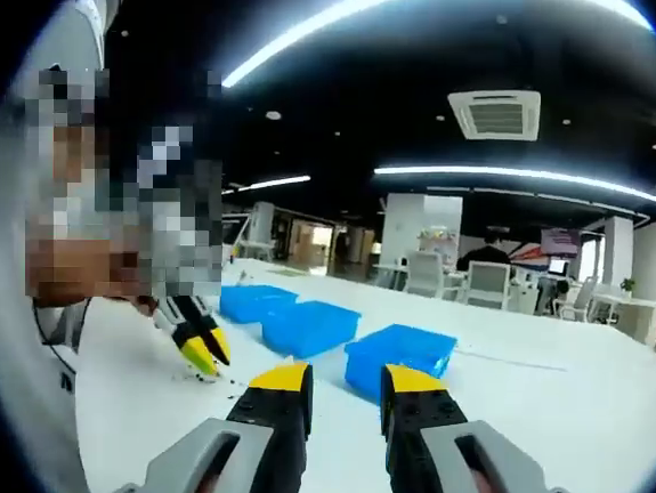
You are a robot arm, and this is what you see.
The scene depth at the spot at pixel <495, 282> is 2.0 m.
The scene depth at the spot at pixel <422, 263> is 2.3 m.
The scene depth at the spot at pixel <492, 126> is 1.9 m.
The scene depth at the spot at pixel <393, 196> is 4.8 m.
The scene depth at the spot at pixel <286, 188> is 5.1 m.
The scene depth at the spot at pixel <418, 164> is 3.7 m.
The camera is separated from the spot at pixel <517, 148> by 2.2 m.
